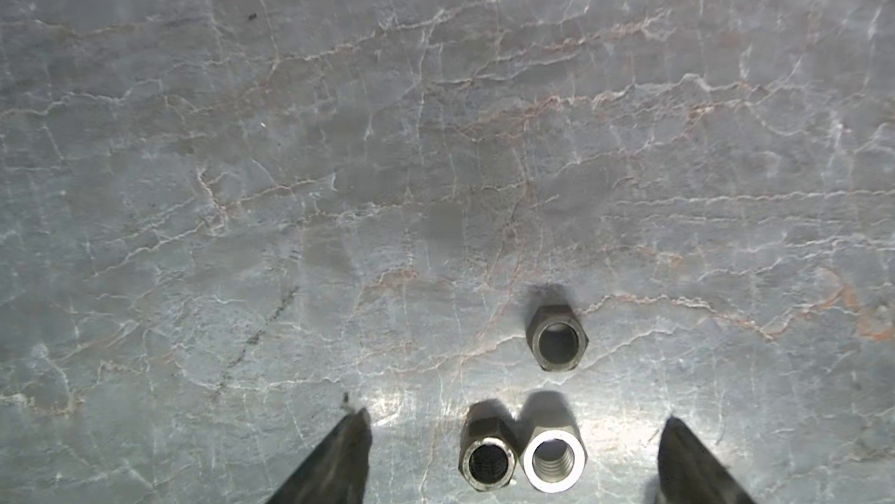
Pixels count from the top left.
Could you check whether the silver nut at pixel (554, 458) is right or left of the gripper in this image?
Right.
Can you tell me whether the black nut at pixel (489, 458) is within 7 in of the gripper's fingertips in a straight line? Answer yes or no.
Yes.
